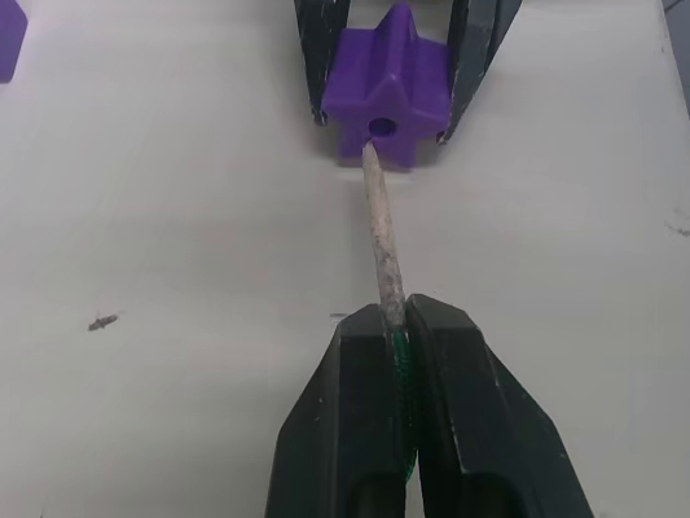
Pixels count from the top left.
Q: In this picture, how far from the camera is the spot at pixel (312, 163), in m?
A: roughly 0.142 m
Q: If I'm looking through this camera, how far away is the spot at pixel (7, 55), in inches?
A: roughly 6.3 in
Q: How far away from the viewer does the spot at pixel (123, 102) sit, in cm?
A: roughly 15.6 cm
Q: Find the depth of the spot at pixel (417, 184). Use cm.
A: roughly 13.8 cm
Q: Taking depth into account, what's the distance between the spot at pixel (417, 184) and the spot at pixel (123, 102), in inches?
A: roughly 3.6 in
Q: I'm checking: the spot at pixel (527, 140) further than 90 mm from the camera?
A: yep
